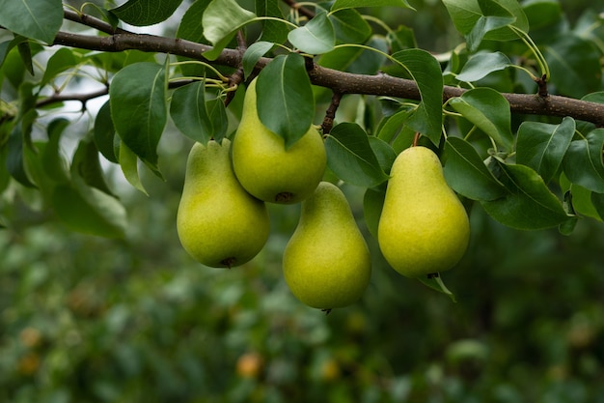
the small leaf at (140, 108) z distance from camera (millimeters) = 781
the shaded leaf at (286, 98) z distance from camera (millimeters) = 759
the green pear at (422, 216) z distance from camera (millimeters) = 798
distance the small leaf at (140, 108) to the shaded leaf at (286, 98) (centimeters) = 10.8
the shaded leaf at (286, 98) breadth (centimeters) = 3.9
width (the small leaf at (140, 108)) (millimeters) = 40
